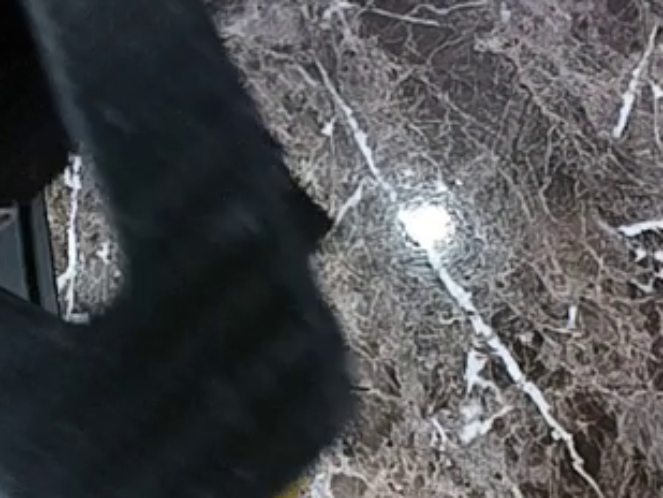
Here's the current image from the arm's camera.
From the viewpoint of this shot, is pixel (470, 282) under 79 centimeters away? Yes.
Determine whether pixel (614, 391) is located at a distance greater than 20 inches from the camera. No.
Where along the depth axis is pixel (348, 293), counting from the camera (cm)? 36.8 centimeters.
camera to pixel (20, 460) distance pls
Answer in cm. 3.8 centimeters.
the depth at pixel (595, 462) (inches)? 12.6 inches.
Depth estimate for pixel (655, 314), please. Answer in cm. 34.0 centimeters.
